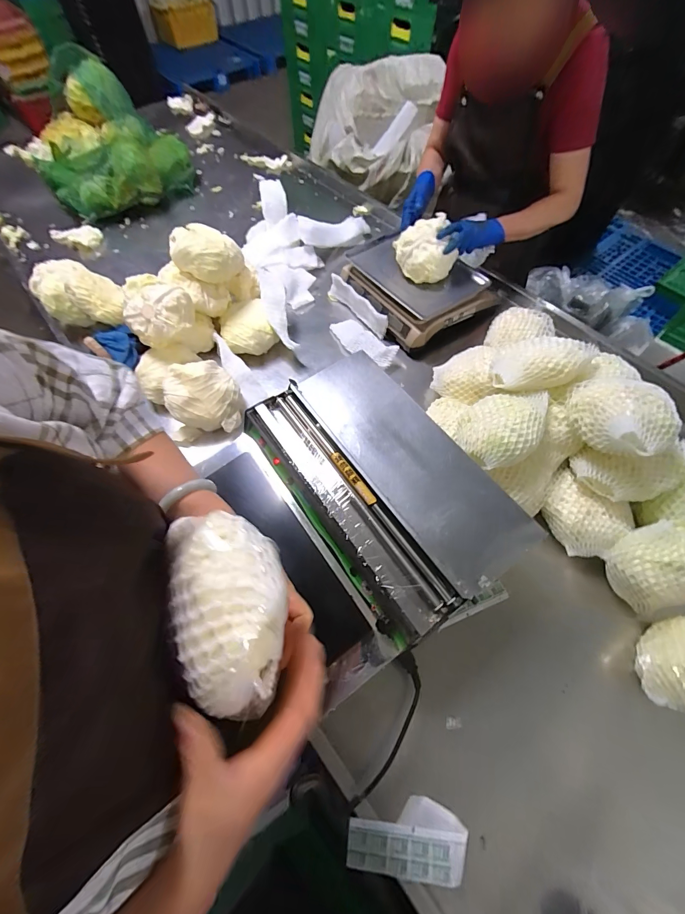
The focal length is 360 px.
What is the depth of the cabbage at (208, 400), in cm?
82.1
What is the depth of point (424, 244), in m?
0.868
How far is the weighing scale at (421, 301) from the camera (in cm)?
101.8
